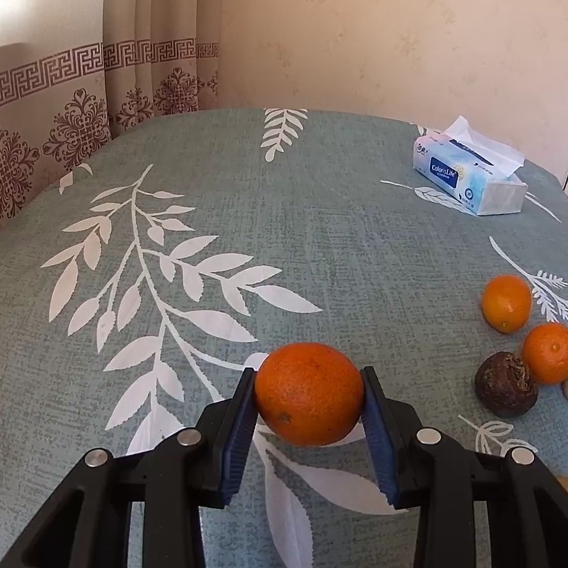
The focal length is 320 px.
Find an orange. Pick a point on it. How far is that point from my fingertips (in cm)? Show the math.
Where the fingertips would meet: at (307, 378), depth ≈ 13.1 cm
Orange: at (307, 386), depth ≈ 9.9 cm
Forward = object depth - fingertip depth = 9.9 - 13.1 = -3.2 cm
Right of the fingertips ≈ 0.0 cm
Down from the fingertips ≈ -0.6 cm
Total distance = sqrt(forward^2 + right^2 + down^2) = sqrt((-3.2)^2 + 0.0^2 + (-0.6)^2) = 3.3 cm
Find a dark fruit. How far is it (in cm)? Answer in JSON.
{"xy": [504, 386], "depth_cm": 13.9}
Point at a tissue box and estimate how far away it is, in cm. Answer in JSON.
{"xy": [446, 160], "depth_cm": 31.5}
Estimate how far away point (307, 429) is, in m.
0.098
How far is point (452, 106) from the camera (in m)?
0.920
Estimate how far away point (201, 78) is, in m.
0.807
